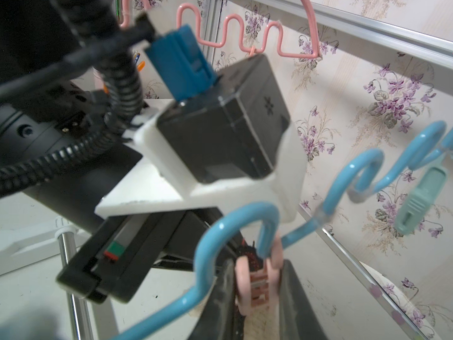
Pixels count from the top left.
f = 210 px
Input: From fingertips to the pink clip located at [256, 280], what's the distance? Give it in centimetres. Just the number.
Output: 1.3
